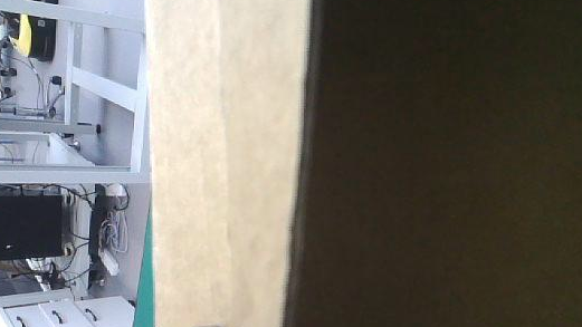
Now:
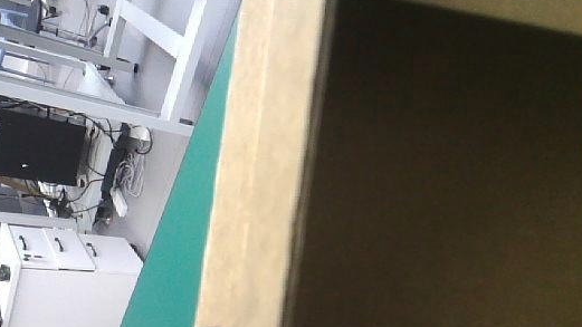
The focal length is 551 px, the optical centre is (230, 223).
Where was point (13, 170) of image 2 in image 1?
out of view
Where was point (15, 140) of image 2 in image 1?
out of view
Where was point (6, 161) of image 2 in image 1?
out of view
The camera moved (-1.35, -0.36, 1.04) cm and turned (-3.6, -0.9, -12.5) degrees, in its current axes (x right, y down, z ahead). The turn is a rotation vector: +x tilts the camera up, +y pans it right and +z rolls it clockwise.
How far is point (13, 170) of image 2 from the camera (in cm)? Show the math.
In image 1: out of view, so can't triangulate
Depth by eye ≈ 274.7 cm
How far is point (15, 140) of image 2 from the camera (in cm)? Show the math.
In image 1: out of view, so can't triangulate
Depth by eye ≈ 269.9 cm
